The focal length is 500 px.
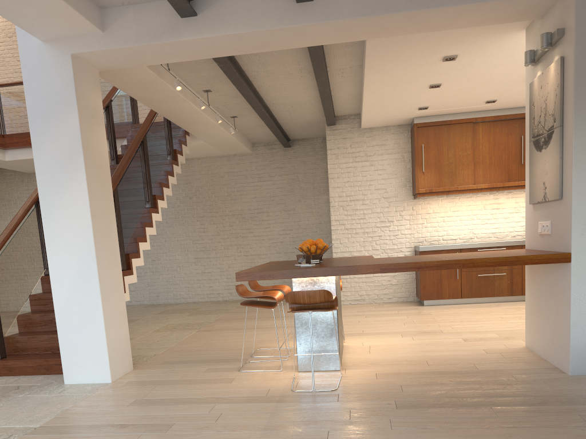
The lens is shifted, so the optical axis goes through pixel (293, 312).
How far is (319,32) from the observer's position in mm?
3931

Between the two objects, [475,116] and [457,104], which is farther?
[475,116]

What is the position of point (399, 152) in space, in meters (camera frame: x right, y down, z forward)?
(1.69, -2.52, 7.89)

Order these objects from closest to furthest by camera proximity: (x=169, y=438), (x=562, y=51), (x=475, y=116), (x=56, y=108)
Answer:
(x=169, y=438), (x=562, y=51), (x=56, y=108), (x=475, y=116)

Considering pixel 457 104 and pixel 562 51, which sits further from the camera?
pixel 457 104

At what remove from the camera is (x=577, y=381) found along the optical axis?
3.59 metres

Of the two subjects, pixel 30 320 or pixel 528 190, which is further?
pixel 30 320

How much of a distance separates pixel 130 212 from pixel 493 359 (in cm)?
441

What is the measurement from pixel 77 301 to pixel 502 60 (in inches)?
188

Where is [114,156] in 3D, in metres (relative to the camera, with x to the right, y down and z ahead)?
(-2.70, -2.37, 7.56)

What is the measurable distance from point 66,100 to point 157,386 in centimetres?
246

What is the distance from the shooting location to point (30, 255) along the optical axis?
5545 mm

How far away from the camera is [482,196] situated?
7.84m

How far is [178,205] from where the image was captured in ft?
32.9

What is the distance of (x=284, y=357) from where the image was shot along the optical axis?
4.92 meters

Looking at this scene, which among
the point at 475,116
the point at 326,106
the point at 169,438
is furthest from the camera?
the point at 475,116

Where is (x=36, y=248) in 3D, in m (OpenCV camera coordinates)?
(-2.91, -0.73, 5.66)

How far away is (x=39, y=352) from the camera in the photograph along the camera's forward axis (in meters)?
5.11

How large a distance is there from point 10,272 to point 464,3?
15.9 feet

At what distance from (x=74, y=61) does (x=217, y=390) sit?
115 inches

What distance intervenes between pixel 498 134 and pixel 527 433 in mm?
5878

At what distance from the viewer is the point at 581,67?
11.2 ft

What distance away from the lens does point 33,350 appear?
16.8ft
